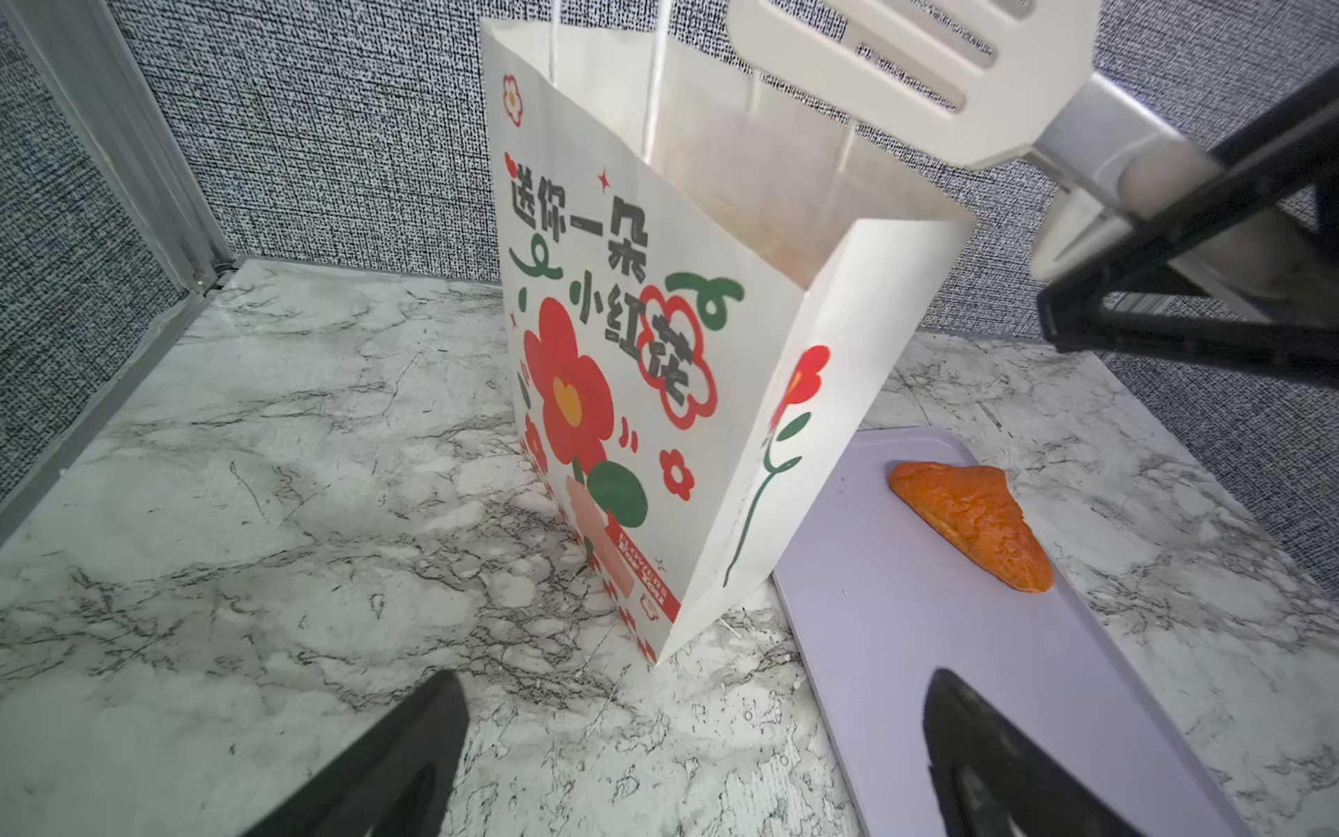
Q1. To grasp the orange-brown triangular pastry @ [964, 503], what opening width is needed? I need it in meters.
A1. 0.066 meters

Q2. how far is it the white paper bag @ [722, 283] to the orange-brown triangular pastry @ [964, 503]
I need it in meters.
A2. 0.356 meters

